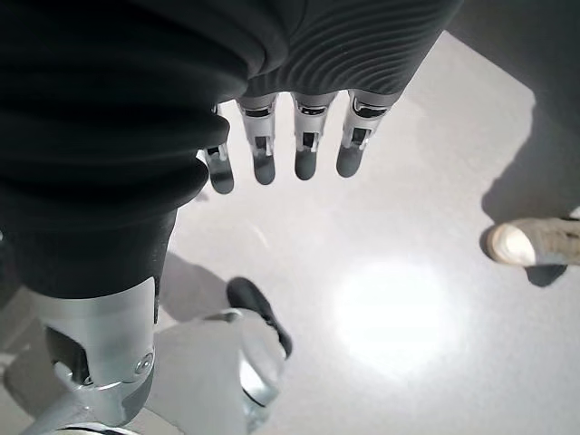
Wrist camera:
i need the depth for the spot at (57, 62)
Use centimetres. 4.0 centimetres
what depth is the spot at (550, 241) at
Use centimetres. 55.3 centimetres
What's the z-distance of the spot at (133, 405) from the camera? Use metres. 0.086 metres
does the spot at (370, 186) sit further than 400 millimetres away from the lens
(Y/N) Y
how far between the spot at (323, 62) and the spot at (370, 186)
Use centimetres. 62.6 centimetres
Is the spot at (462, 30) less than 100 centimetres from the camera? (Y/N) Y
